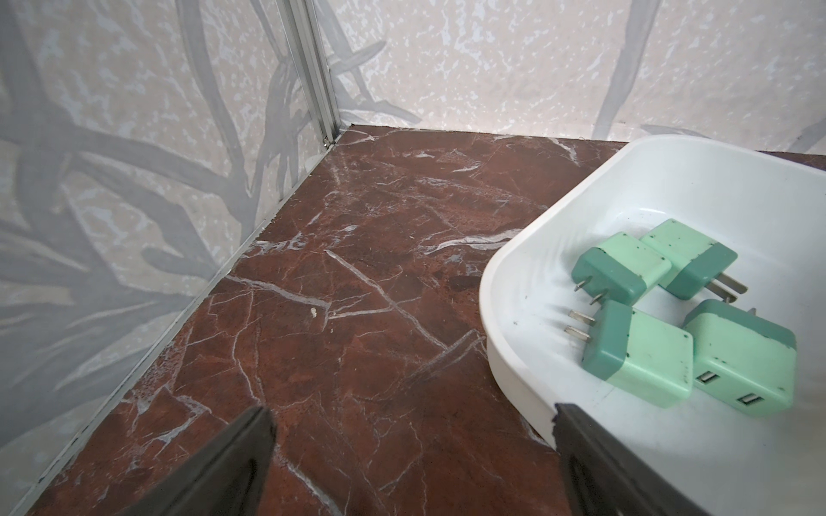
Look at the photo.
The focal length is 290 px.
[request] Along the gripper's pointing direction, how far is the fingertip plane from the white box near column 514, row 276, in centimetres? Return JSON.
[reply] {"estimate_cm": 10.1}
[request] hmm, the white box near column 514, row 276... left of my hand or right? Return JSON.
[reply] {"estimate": "right"}
